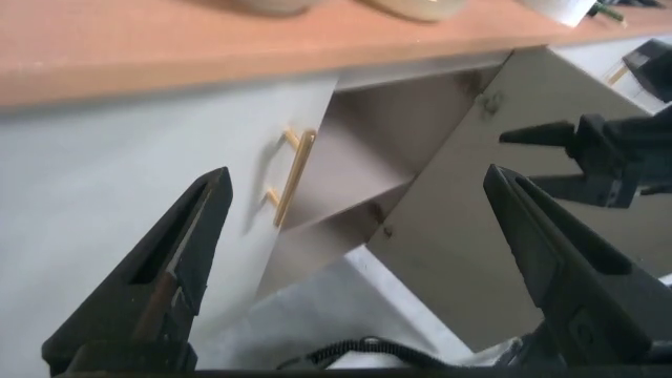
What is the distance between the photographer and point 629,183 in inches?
12.25

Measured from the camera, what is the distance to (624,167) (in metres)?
0.310

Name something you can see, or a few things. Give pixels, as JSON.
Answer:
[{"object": "gold handle", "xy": [294, 172]}]

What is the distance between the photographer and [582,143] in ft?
1.206
